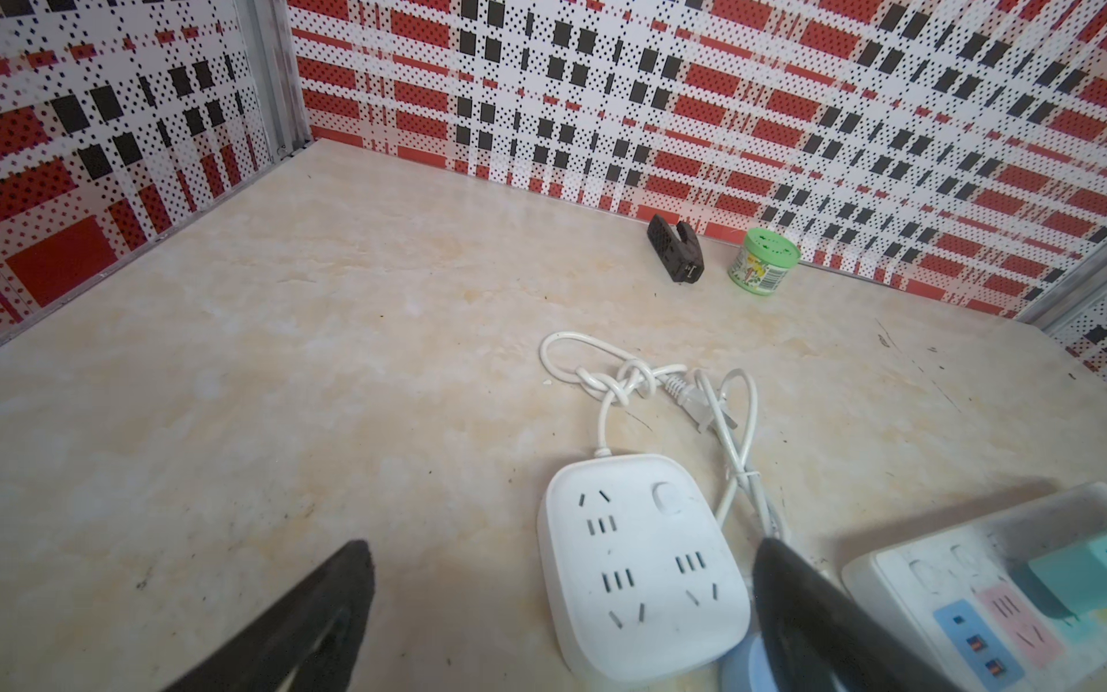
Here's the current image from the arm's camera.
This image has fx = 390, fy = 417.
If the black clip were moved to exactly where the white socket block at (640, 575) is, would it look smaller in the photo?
no
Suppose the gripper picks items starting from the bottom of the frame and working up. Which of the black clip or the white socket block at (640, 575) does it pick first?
the white socket block
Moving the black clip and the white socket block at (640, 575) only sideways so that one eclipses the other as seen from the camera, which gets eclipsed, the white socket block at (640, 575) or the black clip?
the black clip
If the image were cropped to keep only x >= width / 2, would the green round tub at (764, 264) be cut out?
no
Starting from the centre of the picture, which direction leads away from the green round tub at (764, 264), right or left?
left
